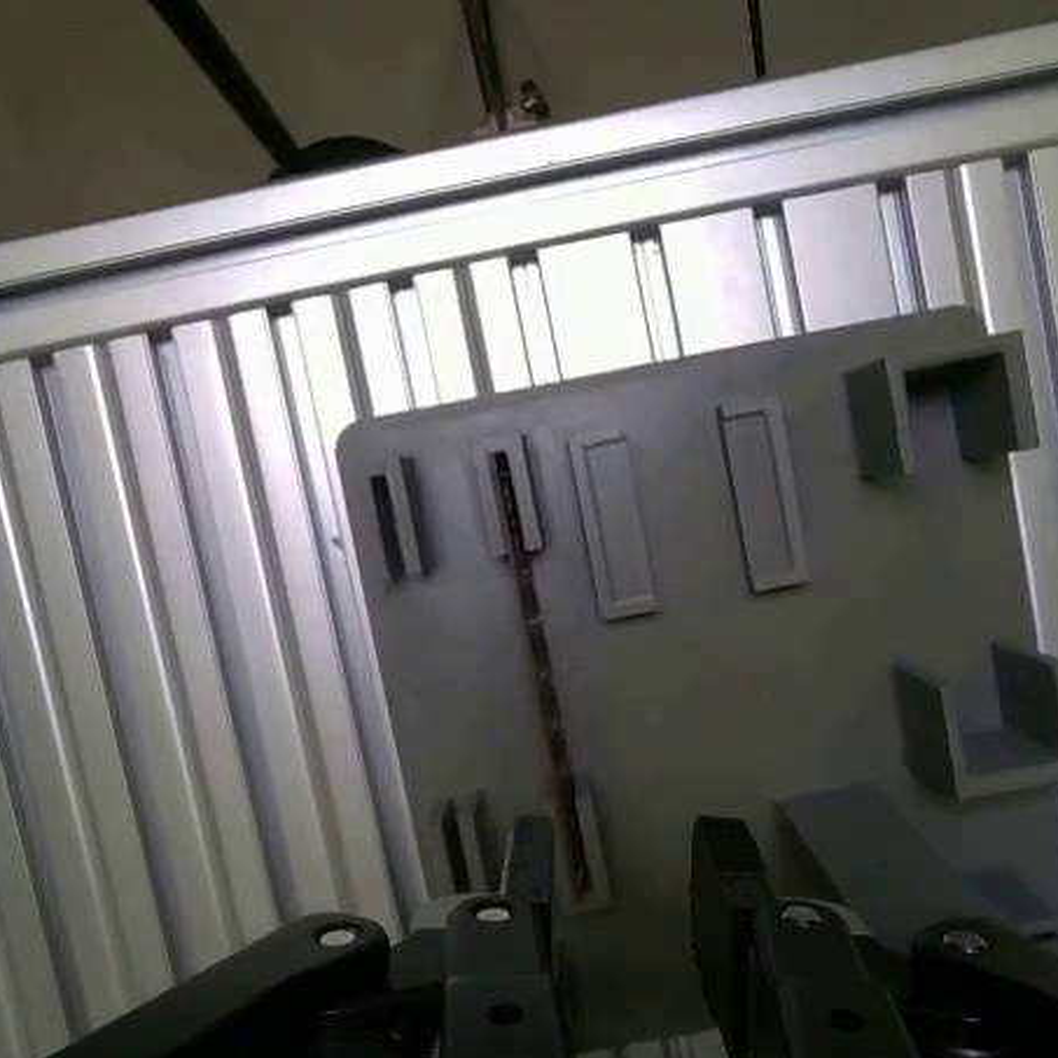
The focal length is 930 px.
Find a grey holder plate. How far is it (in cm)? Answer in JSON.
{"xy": [771, 526], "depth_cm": 28.4}
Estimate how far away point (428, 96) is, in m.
1.066
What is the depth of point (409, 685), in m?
0.294
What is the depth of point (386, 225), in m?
0.295
